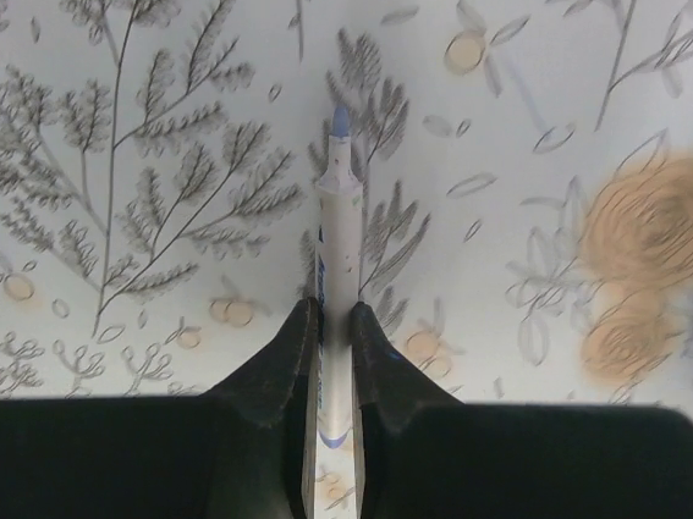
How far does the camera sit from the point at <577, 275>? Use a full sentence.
The distance between the lens and the point at <577, 275> is 147 millimeters.

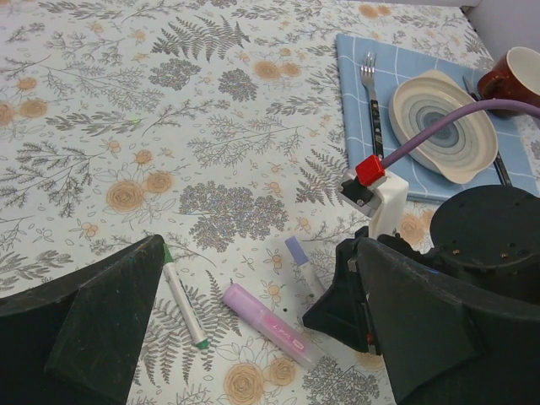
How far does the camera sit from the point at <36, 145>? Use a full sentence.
The distance between the lens and the point at <36, 145> is 374 millimeters.

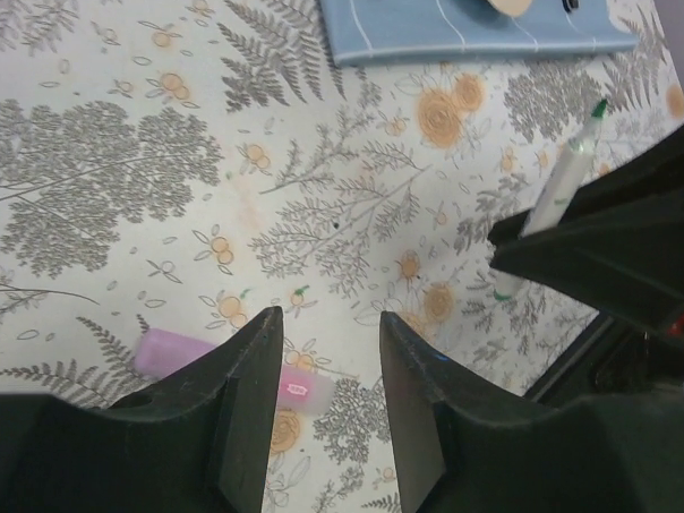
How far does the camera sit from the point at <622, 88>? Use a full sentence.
The distance between the lens and the point at <622, 88> is 469 millimeters.

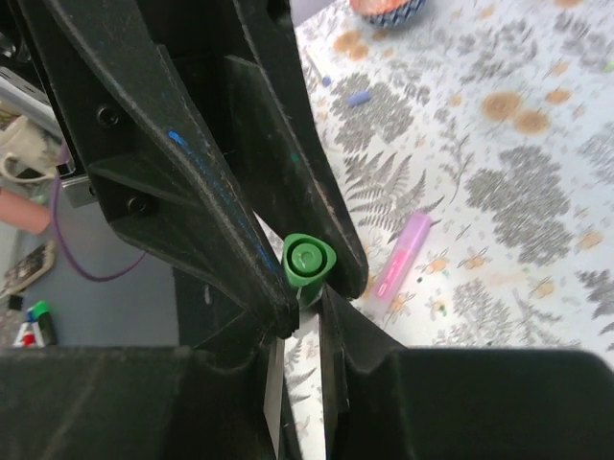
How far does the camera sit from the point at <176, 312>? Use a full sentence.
The distance between the lens and the point at <176, 312> is 523 millimeters.

